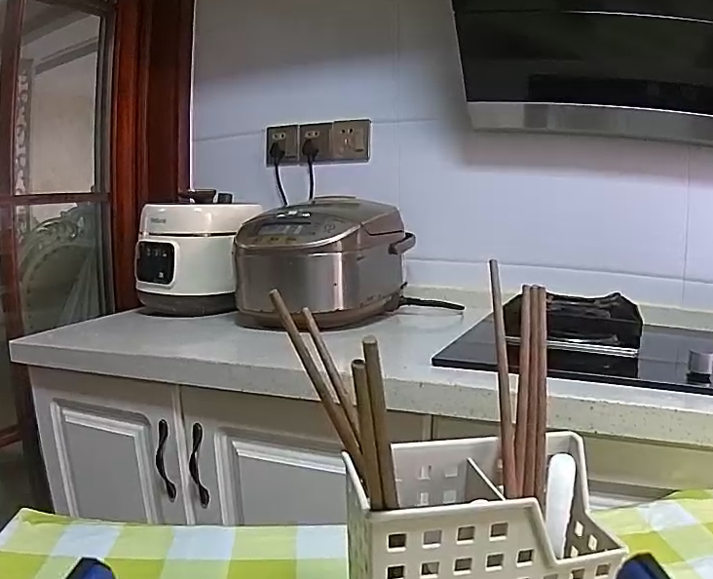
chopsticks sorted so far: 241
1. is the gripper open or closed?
it looks open, with the two blue tips wide apart.
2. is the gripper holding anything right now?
no, it doesn't look like it's holding anything.
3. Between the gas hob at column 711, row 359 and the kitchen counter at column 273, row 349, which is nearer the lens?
the gas hob
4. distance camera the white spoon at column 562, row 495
about 326 millimeters
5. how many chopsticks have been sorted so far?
241 chopsticks have been sorted so far.
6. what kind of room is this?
a home kitchen
